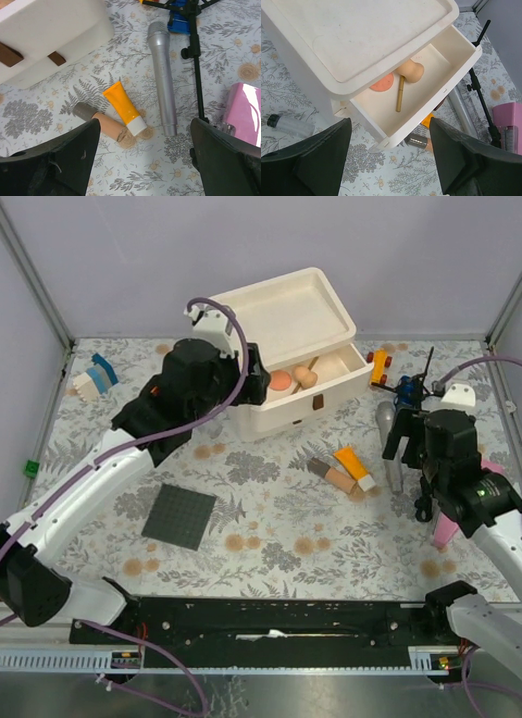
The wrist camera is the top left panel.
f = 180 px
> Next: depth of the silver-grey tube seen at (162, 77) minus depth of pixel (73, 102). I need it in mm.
-67 mm
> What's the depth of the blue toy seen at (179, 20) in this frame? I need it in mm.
364 mm
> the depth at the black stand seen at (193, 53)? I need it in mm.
313 mm
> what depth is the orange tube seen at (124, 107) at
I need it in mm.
358 mm
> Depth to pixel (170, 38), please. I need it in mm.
389 mm
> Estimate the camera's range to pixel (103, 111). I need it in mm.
386 mm
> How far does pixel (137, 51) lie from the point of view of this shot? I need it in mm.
399 mm
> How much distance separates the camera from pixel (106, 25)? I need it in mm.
366 mm
